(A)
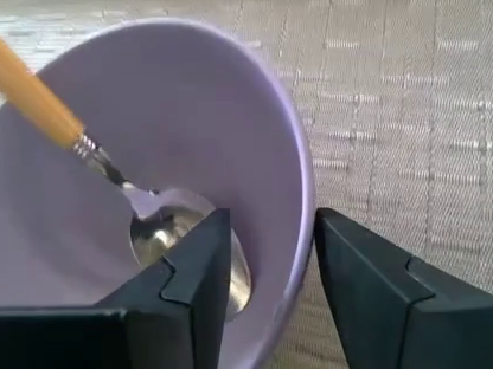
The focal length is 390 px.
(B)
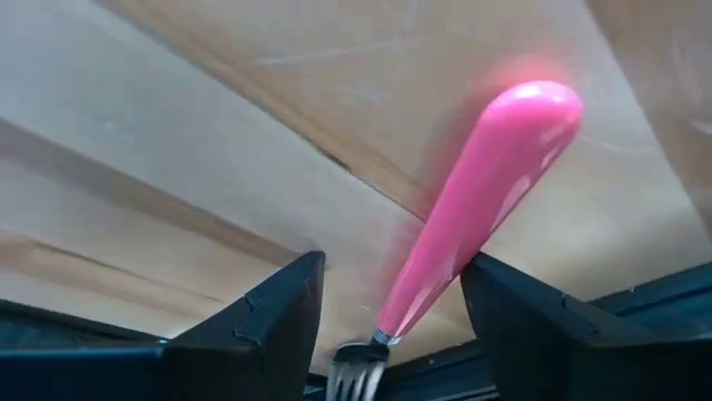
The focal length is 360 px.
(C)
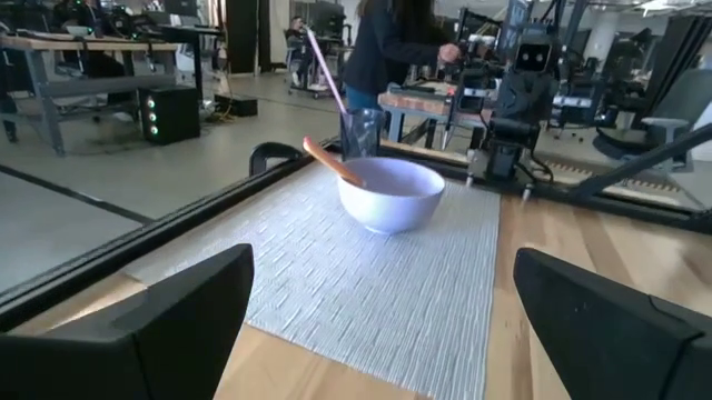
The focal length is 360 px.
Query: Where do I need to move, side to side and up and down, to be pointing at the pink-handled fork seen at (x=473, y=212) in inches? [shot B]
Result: 0.6 right and 0.9 up
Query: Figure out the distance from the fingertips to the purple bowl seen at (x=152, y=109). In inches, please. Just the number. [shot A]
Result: 3.1
